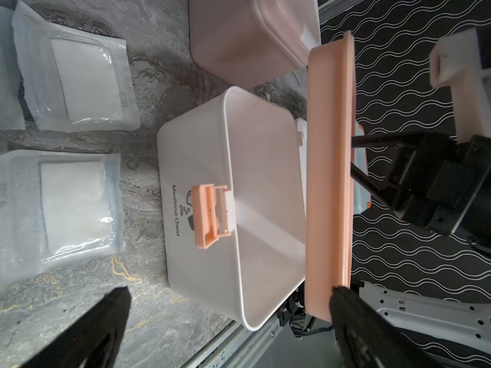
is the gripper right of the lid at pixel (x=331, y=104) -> no
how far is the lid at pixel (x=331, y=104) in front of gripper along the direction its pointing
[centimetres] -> around 11 cm
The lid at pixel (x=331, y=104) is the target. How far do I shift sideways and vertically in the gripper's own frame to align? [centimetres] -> right 7 cm, up 6 cm
